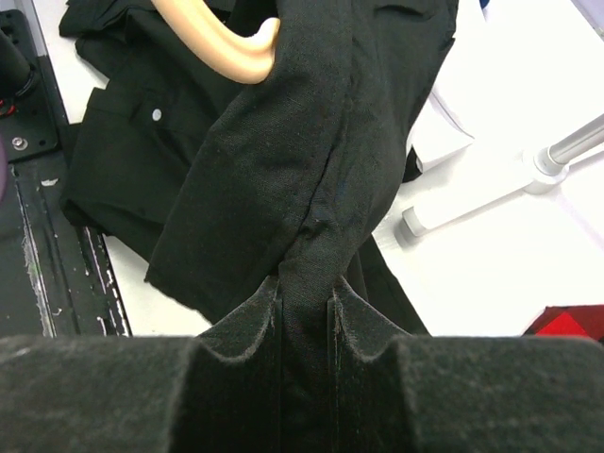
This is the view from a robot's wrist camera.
[request] Given 21 cm, is the spot at pixel [187, 133] nearer the camera than that?
[reply] no
[request] What's the spatial distance between the spot at pixel [302, 400] and the spot at pixel [187, 133] (centimetres)? A rough figure will do. Reply in plain English.
[reply] 32 cm
[request] I want to know how far the spot at pixel [155, 30] is from the camera. I need it in centimetres. A rough figure will do. Reply in plain English.
[reply] Roughly 36 cm from the viewpoint.
[request] is the spot at pixel [329, 291] nearer to camera compared to the spot at pixel [20, 209]
[reply] yes
[request] Is it the spot at pixel [302, 400] or the spot at pixel [99, 310] that's farther from the camera? Reply in plain English.
[reply] The spot at pixel [99, 310] sits farther back.
[request] Give the depth of the spot at pixel [74, 276] relative to the camera. I need it in centimetres. A rough figure will do. Reply in plain English.
[reply] Estimated at 35 cm.
[request] In the actual world, the spot at pixel [155, 30] is how far from the spot at pixel [99, 310] (centimetres)? A rough figure will do. Reply in plain English.
[reply] That's roughly 28 cm.
